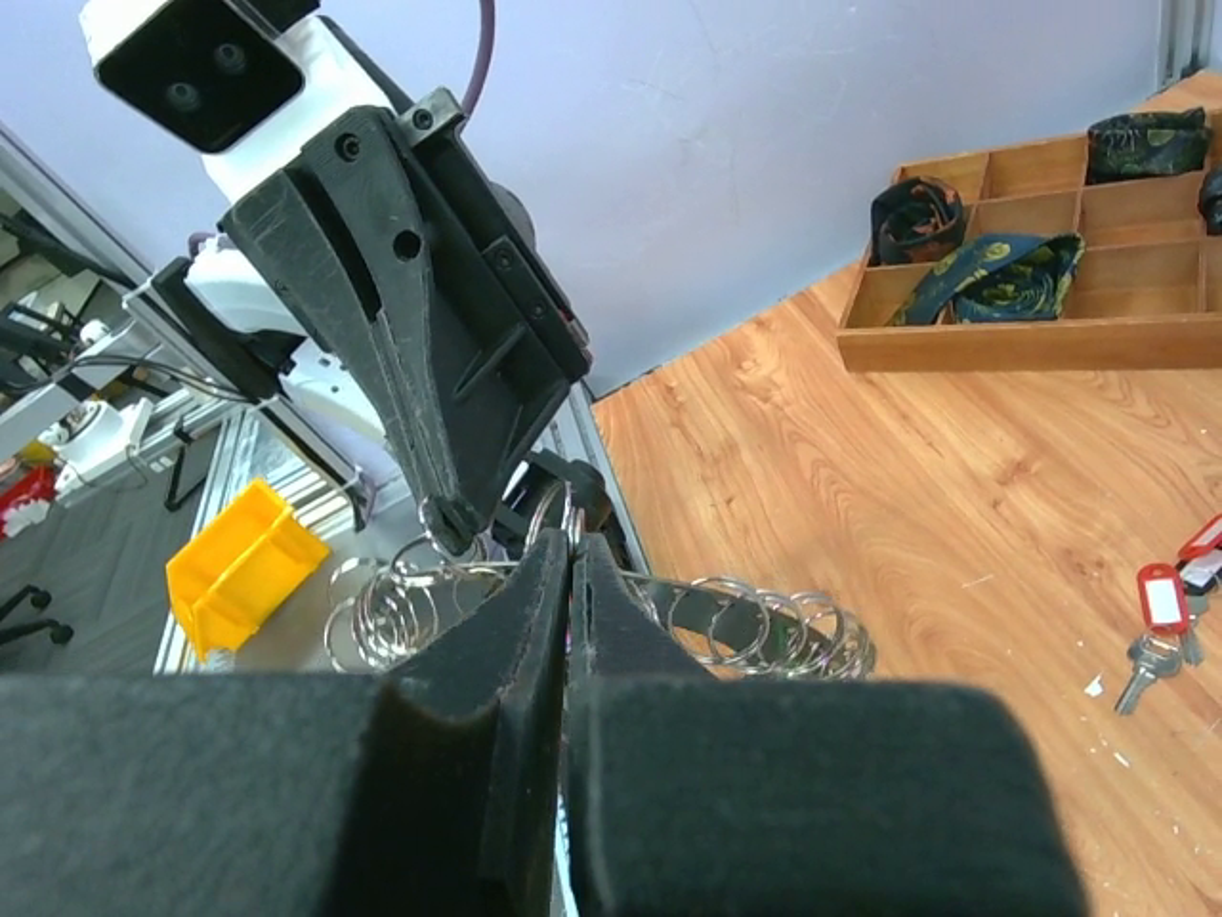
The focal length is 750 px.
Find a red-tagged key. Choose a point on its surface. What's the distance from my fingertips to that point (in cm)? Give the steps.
Where the fingertips would meet: pixel (572, 551), depth: about 14.9 cm
Red-tagged key: pixel (1165, 602), depth: about 44.2 cm
Forward = object depth - fingertip depth = 44.2 - 14.9 = 29.3 cm
Right of the fingertips: about 34.4 cm
Down from the fingertips: about 7.0 cm
Distance = sqrt(forward^2 + right^2 + down^2) = sqrt(29.3^2 + 34.4^2 + 7.0^2) = 45.7 cm
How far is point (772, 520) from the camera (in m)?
0.61
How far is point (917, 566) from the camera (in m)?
0.53
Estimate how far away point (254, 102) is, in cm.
21.5
